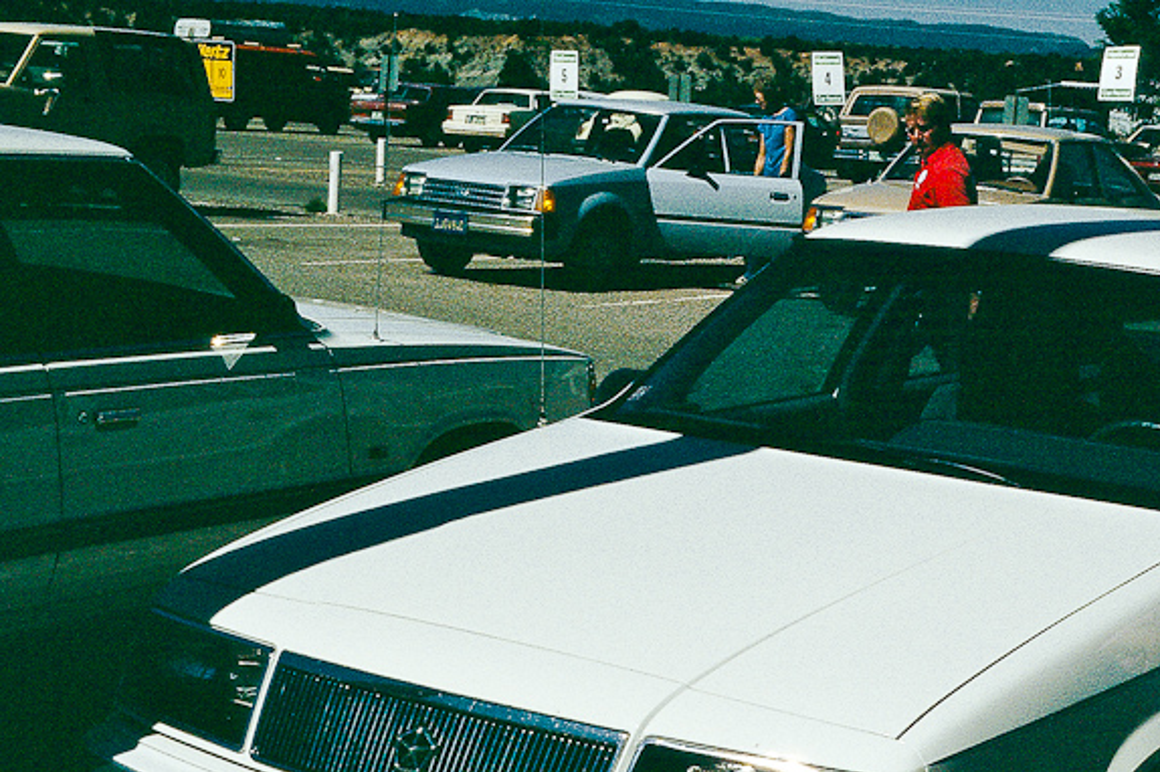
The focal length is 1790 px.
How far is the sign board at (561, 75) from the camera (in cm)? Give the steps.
Edges: (563, 49), (563, 99)
Real size: about 37.8 cm
Apparent size = 99 - 49 = 50 px
Distance = focal length * real size / apparent size = 1790 * 37.8 / 50 = 1353.2 cm
